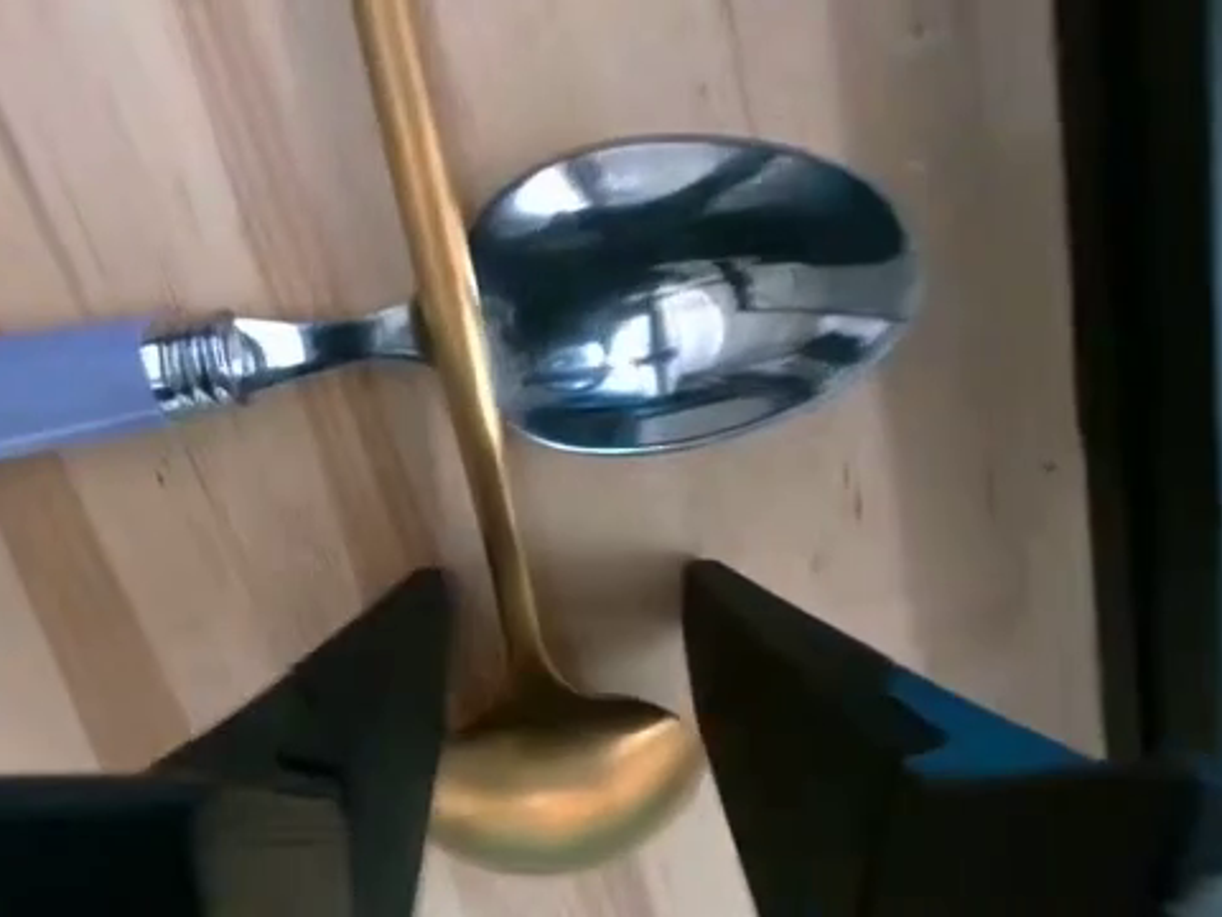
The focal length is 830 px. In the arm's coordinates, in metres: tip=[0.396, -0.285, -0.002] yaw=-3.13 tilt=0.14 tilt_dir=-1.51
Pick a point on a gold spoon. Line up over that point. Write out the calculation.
Gold spoon: pixel (568, 773)
Where the gripper would land: (568, 586)
Gap right in the image ≈ 0.000 m
Gap up in the image ≈ -0.020 m
Image right, in the arm's axes = (cos(yaw), sin(yaw)) = (cos(-3.13), sin(-3.13)) = (-1.000, -0.012)
Image up, in the arm's axes = (-sin(yaw), cos(yaw)) = (0.012, -1.000)
Move = gap right × image right + gap up × image up = 0.000 × (-1.000, -0.012) + (-0.020) × (0.012, -1.000) = (0.000, 0.020) m
New position = tip + move = (0.396, -0.285) + (0.000, 0.020) = (0.396, -0.265) m
Length of the move = √(0.000² + 0.020²) = 0.02000 m
Already lined up (within 0.02 m)? 0.02000 ≥ 0.02, so no
